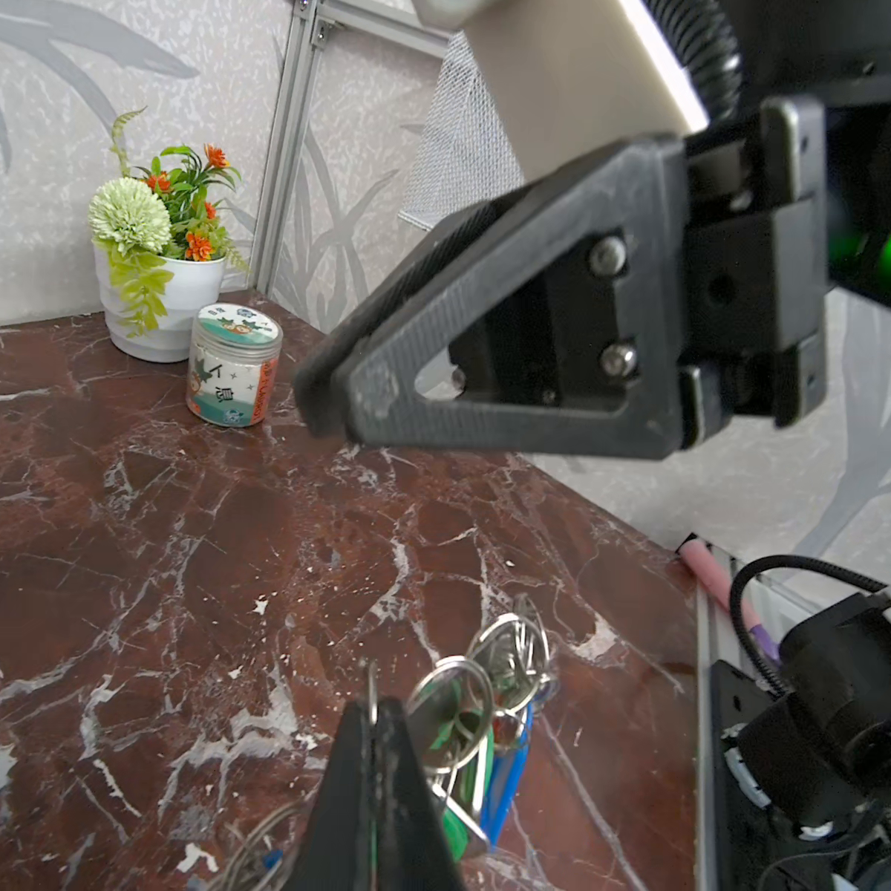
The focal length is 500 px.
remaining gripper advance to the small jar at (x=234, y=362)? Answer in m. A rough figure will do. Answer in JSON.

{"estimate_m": 0.38}

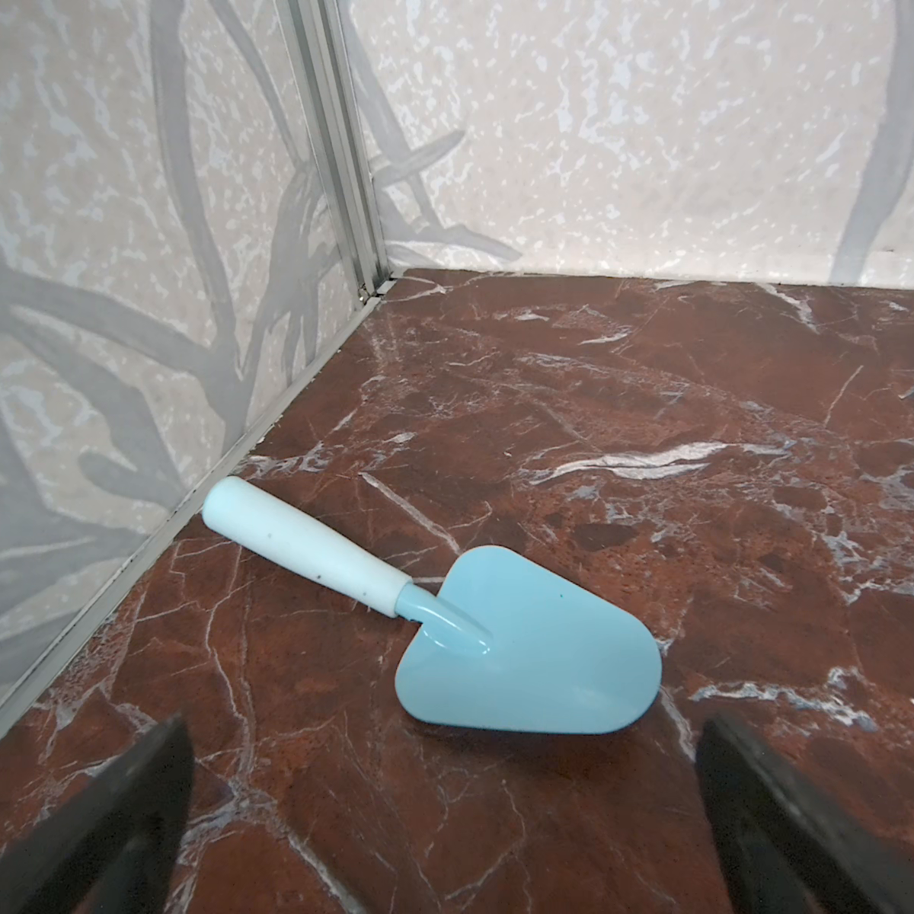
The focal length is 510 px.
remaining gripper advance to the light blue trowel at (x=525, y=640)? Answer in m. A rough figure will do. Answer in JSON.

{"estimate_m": 0.08}

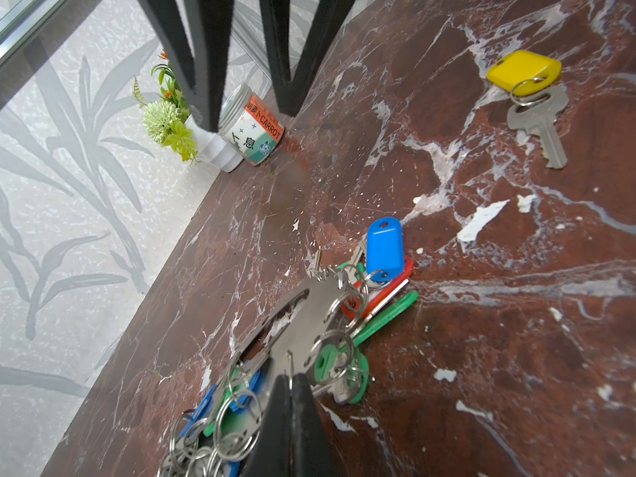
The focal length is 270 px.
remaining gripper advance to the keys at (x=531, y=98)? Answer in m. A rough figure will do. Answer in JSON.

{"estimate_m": 0.10}

